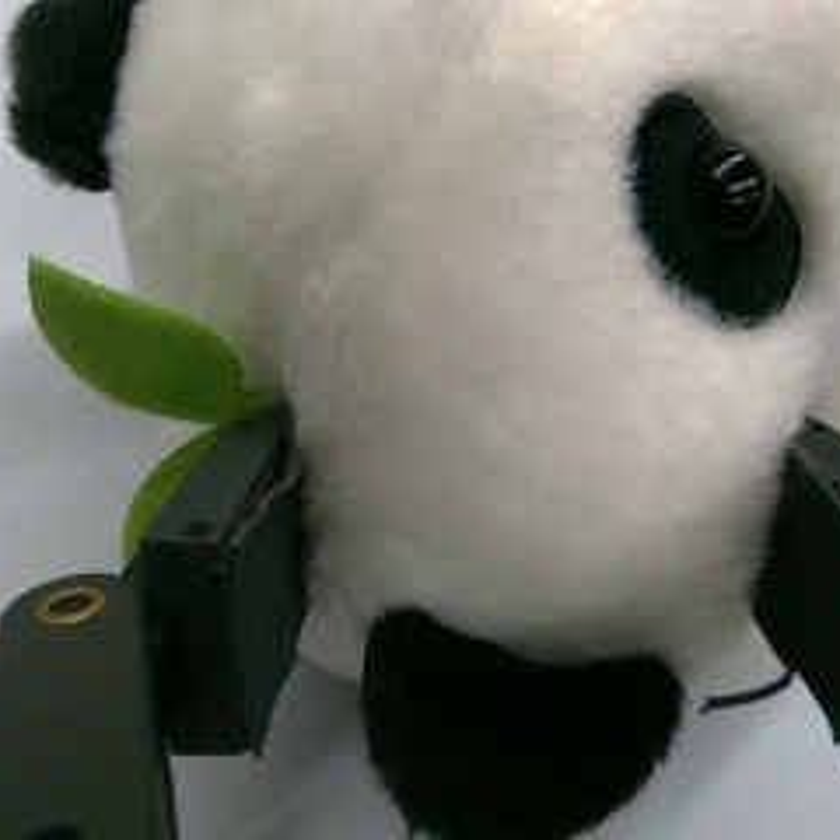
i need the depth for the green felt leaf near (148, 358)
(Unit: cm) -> Approximately 8.3 centimeters
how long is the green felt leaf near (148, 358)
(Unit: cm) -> Approximately 2.7 centimeters
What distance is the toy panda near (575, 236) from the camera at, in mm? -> Approximately 87 millimeters
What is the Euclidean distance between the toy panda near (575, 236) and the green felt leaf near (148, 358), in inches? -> Approximately 2.0 inches
